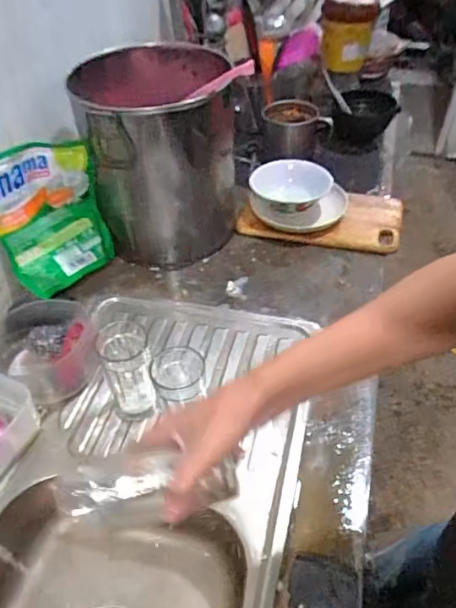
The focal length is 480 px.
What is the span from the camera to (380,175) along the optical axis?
3.892 feet

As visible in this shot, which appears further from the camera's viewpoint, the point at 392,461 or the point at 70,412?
the point at 392,461

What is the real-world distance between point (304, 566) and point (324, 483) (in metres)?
0.115

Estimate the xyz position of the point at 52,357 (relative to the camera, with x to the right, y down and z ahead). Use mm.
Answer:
(-275, 86, 737)

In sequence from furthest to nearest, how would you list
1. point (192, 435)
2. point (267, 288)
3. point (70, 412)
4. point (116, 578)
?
point (267, 288)
point (70, 412)
point (116, 578)
point (192, 435)

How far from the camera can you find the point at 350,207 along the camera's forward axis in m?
1.023

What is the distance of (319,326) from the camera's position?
796 millimetres

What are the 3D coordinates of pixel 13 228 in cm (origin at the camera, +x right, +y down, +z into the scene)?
(-35.0, -11.8, 79.6)

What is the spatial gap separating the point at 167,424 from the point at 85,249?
0.557m

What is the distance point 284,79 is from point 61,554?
46.06 inches

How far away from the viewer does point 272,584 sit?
500 mm

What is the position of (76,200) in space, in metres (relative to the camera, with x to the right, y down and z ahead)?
(-0.267, -0.176, 0.872)

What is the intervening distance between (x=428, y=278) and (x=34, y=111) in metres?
0.779

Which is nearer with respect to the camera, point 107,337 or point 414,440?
point 107,337

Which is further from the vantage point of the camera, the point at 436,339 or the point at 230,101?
the point at 230,101

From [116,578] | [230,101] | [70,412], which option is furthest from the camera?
[230,101]

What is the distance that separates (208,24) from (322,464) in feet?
4.002

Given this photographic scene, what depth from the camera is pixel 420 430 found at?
5.270 feet

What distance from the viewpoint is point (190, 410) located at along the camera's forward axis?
38.7 cm

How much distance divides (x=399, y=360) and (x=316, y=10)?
1.623 meters

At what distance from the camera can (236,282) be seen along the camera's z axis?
0.884 metres

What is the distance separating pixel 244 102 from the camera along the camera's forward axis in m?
1.249

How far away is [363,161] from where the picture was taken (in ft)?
3.897
